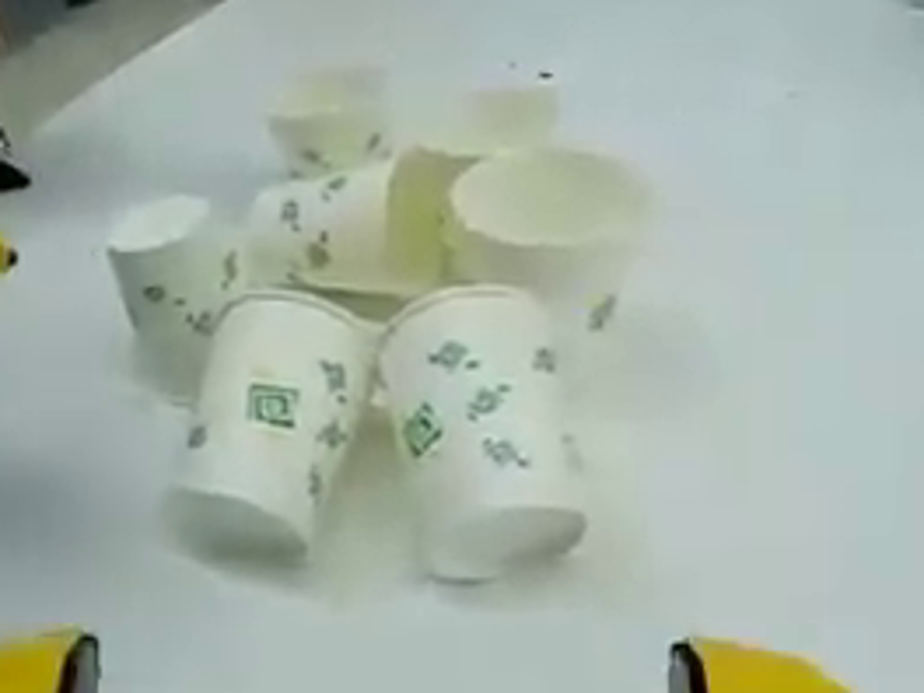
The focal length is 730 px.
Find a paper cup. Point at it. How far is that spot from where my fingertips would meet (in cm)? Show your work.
Where the fingertips would meet: pixel (441, 578), depth ≈ 12.8 cm
Paper cup: pixel (470, 355), depth ≈ 24.2 cm
Forward = object depth − fingertip depth = 24.2 − 12.8 = 11.4 cm
Right of the fingertips ≈ 1.9 cm
Down from the fingertips ≈ -3.0 cm
Total distance = √(forward² + right² + down²) = √(11.4² + 1.9² + (-3.0)²) = 11.9 cm
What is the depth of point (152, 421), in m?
0.335
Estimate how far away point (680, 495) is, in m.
0.254
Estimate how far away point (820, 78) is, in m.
0.513
